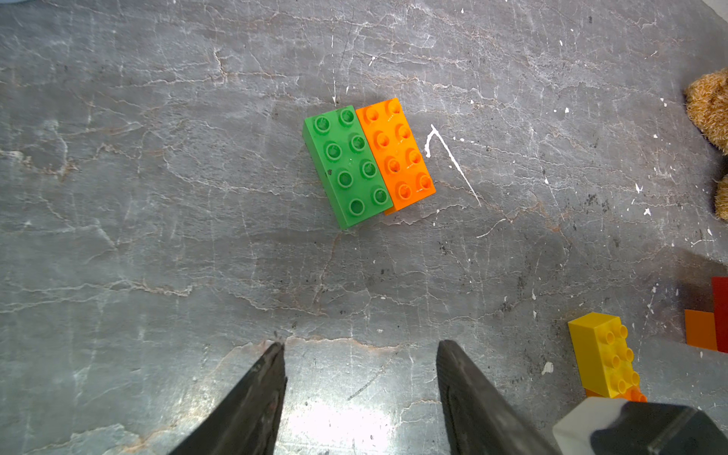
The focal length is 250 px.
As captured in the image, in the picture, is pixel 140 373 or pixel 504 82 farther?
pixel 504 82

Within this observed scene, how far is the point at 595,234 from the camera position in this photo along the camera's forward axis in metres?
0.23

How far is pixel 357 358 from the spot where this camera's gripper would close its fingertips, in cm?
6.6

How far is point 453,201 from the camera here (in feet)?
0.62

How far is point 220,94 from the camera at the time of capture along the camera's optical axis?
6.00 inches

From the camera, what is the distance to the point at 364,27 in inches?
7.44

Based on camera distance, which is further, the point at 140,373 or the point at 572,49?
the point at 572,49

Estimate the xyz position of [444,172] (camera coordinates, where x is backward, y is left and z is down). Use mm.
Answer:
(-192, -61, -31)

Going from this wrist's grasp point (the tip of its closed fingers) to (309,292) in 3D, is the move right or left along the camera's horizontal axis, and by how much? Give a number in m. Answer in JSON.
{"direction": "left", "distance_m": 0.032}

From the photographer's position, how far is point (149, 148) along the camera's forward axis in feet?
0.45

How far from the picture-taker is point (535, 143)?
0.738 ft

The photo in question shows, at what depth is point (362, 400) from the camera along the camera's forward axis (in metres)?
0.15

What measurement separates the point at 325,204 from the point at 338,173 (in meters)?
0.03

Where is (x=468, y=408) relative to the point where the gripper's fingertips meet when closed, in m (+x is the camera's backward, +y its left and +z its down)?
(0.032, -0.026, -0.006)

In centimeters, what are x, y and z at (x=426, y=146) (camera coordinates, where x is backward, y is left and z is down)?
(-19.0, -4.7, -4.9)

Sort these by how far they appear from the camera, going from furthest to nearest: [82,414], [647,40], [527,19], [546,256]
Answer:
[647,40]
[527,19]
[546,256]
[82,414]

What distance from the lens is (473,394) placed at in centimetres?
6.4

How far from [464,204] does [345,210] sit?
9.9 cm

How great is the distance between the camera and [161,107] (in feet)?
0.47

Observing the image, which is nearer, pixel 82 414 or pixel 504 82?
pixel 82 414

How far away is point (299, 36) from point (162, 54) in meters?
0.08

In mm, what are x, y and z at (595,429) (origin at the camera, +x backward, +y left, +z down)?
(-100, -92, 79)

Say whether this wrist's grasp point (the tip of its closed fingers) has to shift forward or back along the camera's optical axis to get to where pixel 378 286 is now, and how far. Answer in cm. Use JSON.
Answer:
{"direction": "forward", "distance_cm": 6.9}

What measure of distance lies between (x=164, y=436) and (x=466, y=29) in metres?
0.33

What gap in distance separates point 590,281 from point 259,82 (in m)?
0.30

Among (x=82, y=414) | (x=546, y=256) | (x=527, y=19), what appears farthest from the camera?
(x=527, y=19)

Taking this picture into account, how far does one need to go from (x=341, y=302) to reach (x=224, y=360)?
2.66 inches
